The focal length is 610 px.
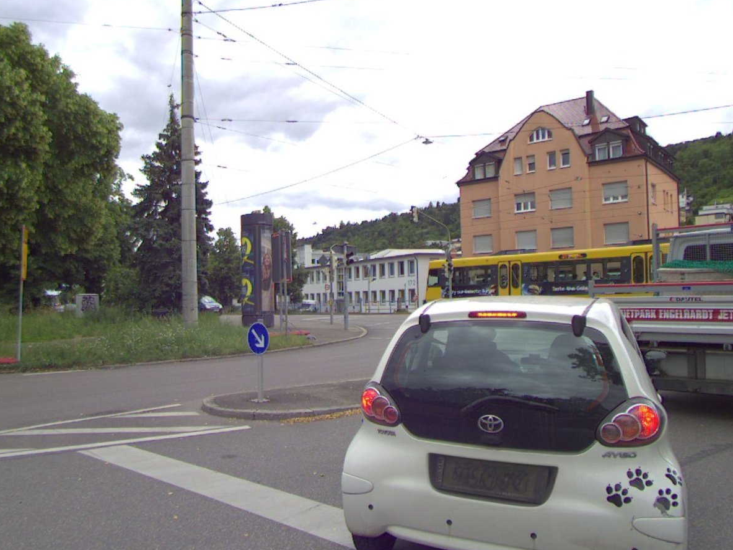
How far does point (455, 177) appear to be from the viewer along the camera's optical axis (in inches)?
2333

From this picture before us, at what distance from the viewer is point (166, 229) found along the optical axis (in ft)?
103

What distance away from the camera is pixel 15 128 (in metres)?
14.2

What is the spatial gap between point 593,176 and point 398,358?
52965mm

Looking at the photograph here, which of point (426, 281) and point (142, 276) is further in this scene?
point (426, 281)

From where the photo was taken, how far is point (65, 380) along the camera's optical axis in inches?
417

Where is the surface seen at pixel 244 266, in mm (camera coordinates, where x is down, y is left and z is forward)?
(-325, 5369, 26193)

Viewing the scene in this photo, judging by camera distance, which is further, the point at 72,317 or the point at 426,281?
the point at 426,281

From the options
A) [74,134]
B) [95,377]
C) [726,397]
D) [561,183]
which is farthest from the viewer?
[561,183]

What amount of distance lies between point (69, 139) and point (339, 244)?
36.6 feet

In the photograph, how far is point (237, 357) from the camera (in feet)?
47.5

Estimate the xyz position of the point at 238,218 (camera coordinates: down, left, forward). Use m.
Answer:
(-2.39, 5.69, 26.36)

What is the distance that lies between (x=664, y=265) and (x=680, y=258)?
29 cm

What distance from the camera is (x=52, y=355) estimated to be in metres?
14.5

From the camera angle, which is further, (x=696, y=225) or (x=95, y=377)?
(x=95, y=377)

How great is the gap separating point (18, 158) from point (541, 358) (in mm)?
14714

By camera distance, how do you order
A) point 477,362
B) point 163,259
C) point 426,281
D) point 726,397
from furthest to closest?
1. point 426,281
2. point 163,259
3. point 726,397
4. point 477,362

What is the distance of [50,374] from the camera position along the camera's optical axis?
38.9 feet

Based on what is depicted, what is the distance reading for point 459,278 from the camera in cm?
3959

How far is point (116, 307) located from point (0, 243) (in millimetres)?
14869

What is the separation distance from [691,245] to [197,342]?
1194cm

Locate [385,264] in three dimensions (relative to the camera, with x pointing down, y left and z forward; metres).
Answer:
(-1.27, -2.13, 77.78)

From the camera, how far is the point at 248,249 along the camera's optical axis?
26.2 m
